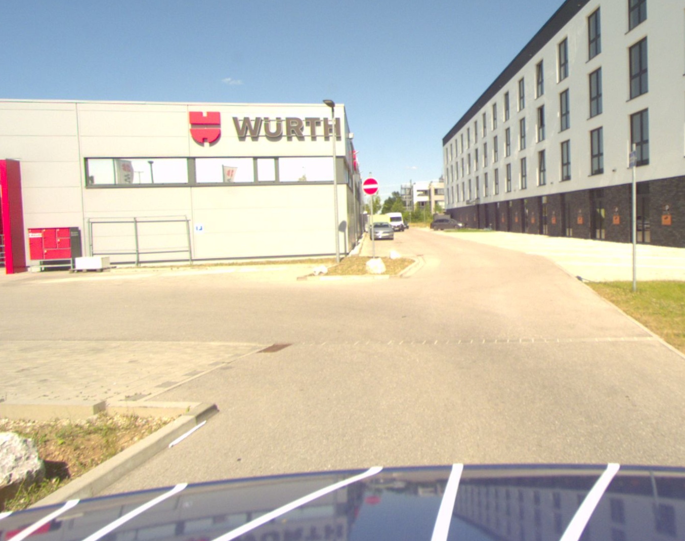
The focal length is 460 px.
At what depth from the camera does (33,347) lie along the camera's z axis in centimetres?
916

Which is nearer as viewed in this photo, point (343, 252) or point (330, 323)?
point (330, 323)

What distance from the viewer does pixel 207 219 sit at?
21.0m

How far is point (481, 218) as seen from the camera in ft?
162

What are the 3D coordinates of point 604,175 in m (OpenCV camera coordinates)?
(13.53, -4.87, 21.14)

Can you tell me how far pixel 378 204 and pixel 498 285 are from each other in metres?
55.5

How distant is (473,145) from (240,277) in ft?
140

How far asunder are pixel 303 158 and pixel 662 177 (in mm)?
15235

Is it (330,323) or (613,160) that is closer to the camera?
(330,323)

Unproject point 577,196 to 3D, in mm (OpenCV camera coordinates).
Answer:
(13830, -4296, 24530)

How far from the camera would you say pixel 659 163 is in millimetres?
16474

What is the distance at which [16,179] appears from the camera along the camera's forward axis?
835 inches

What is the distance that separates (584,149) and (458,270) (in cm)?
1492

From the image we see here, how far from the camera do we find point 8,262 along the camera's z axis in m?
25.8

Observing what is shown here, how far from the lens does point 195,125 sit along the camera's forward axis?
2047cm

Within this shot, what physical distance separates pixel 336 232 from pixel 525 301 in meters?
8.99

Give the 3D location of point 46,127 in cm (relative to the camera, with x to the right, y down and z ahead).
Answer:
(-1100, -566, 2101)

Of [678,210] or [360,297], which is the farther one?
[678,210]

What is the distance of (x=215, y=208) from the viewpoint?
20.9 meters

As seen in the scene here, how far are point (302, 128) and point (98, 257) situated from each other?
953 cm

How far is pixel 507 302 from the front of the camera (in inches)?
348

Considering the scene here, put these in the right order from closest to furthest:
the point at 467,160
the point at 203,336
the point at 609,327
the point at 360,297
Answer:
the point at 609,327, the point at 203,336, the point at 360,297, the point at 467,160

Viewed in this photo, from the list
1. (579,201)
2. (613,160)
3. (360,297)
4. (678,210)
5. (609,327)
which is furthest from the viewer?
(579,201)
